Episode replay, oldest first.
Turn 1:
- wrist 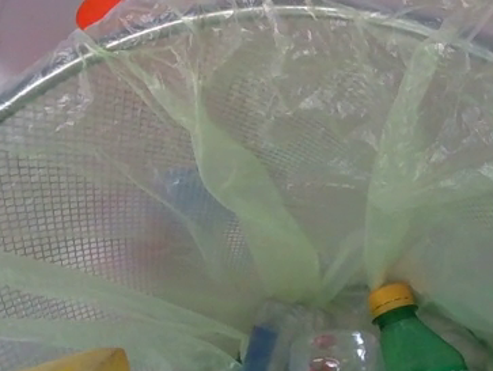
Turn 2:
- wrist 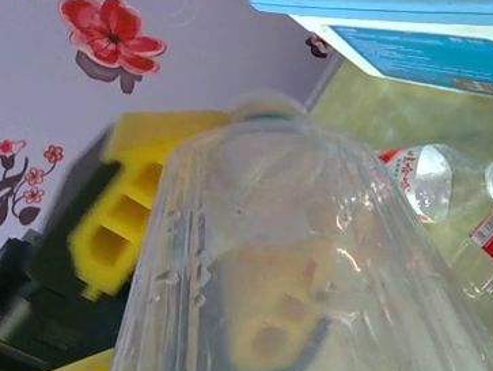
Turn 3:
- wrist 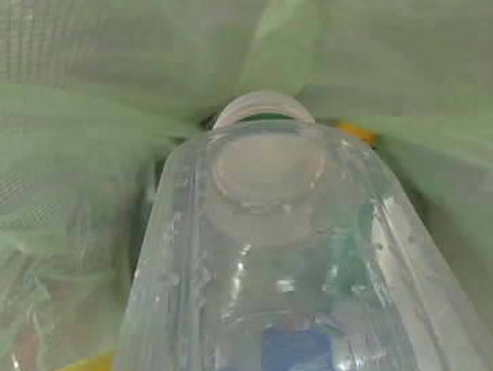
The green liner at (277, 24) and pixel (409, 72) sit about 2.1 in from each other.
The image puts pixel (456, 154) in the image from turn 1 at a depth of 6.3 in.
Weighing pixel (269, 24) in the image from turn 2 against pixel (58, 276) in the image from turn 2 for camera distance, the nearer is pixel (58, 276) in the image from turn 2.
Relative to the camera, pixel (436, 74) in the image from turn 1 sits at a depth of 5.7 in.
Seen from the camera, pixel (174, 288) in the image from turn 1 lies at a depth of 11.7 in.
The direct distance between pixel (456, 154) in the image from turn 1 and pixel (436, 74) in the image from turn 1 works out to 1.1 in.
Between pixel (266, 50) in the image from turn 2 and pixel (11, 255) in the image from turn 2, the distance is 21.6 in.
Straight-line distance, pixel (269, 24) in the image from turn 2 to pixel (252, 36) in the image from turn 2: 1.1 in.
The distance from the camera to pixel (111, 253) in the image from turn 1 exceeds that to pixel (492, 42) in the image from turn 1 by 4.8 in.
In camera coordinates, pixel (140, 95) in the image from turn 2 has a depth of 24.6 in.
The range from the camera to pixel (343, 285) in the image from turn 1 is 14.7 in.
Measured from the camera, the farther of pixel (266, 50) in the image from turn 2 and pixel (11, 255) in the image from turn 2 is pixel (266, 50) in the image from turn 2.
